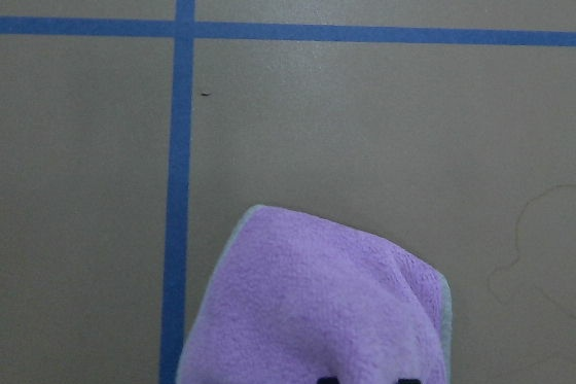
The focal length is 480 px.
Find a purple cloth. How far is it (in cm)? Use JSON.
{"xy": [312, 298], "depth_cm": 19.2}
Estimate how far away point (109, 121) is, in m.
0.238
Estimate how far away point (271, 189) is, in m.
0.241
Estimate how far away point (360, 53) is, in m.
0.272
